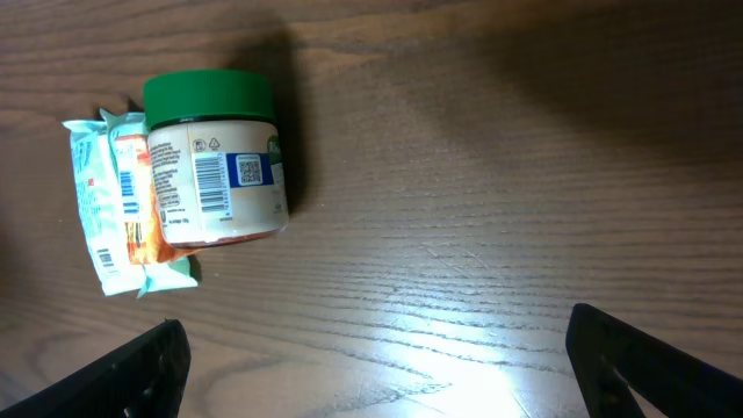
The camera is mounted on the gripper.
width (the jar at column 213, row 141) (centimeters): 6.1
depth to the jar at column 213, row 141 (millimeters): 180
